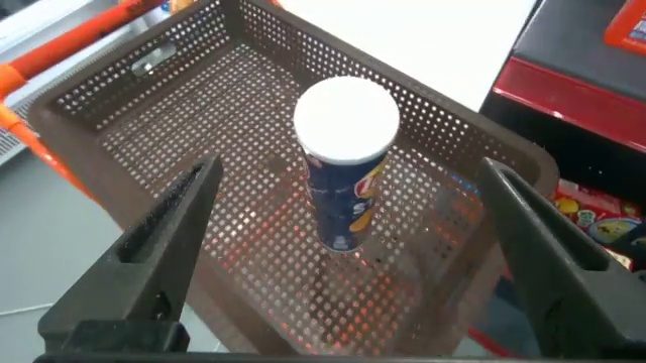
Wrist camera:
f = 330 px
The spot at pixel column 287, row 218 closer than 7.1 in to the lens?
[1] No
[2] Yes

1

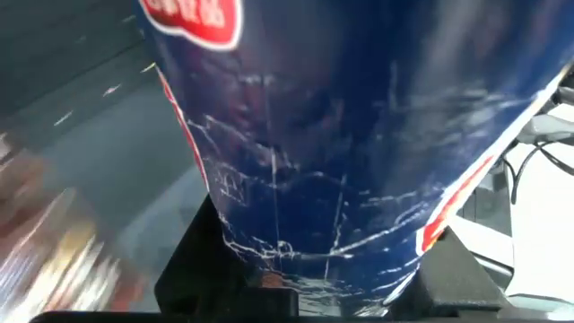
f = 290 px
The spot at pixel column 531, row 208 closer than 10 in to the lens?
[1] Yes
[2] No

2

